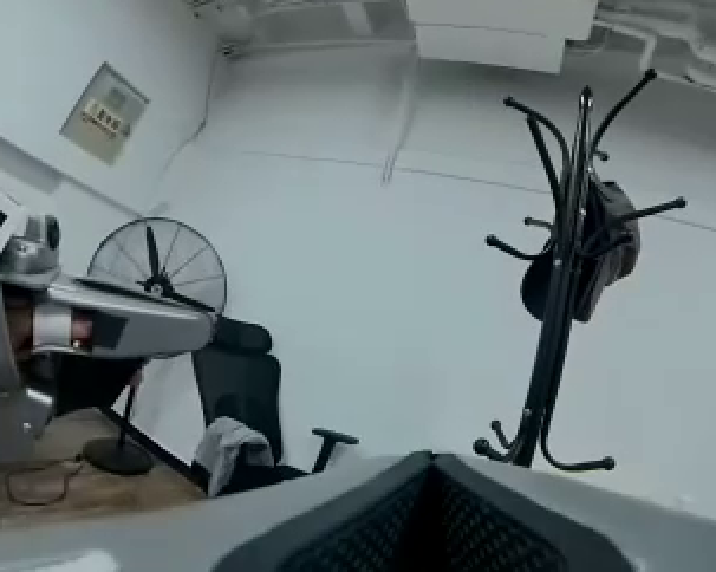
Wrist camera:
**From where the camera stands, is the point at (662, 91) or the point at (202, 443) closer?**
point at (202, 443)

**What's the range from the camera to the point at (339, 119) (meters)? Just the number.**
2.17

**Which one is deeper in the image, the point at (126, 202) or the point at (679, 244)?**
point at (126, 202)

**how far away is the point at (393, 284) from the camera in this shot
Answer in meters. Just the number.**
1.76

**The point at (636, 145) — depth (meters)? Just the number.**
1.46

